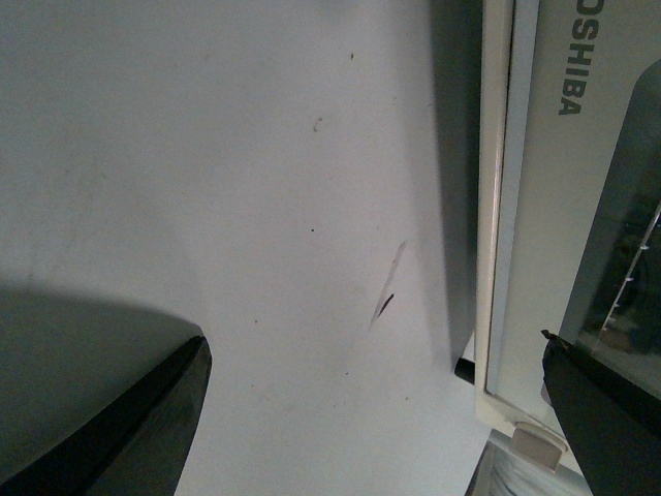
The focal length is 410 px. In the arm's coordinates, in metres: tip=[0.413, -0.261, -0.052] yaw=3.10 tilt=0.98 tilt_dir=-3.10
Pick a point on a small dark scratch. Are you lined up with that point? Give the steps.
Small dark scratch: at (386, 304)
Where the gripper would land, going straight down: (273, 302)
Gap right in the picture ≈ 0.072 m
Gap up in the picture ≈ -0.037 m
Picture right, in the arm's axes = (cos(yaw), sin(yaw)) = (cos(3.10), sin(3.10)) = (-0.999, 0.042)
Picture up, in the arm's axes = (-sin(yaw), cos(yaw)) = (-0.042, -0.999)
Move = gap right · picture right + gap up · picture up = 0.072 · (-0.999, 0.042) + (-0.037) · (-0.042, -0.999) = (-0.070, 0.040) m
Goal = tip + move = (0.413, -0.261) + (-0.070, 0.040) = (0.343, -0.221) m
Length of the move = √((-0.070)² + 0.040²) = 0.081 m
Lined up (within 0.02 m)? 0.081 ≥ 0.02, so no
